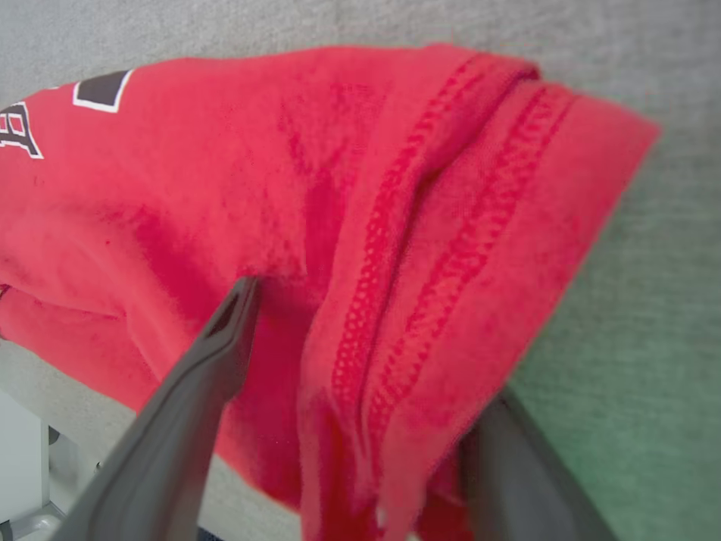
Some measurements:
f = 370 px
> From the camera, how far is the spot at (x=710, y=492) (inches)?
I'd say 2.8 inches.
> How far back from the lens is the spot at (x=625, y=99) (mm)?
The spot at (x=625, y=99) sits about 69 millimeters away.
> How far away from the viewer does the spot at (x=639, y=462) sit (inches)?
That's 3.0 inches.
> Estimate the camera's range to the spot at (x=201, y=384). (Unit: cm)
About 7.1 centimeters from the camera.
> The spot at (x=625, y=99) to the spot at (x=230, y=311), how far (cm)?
Somewhere around 9.4 centimeters.
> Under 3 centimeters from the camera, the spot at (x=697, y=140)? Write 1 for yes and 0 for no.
0
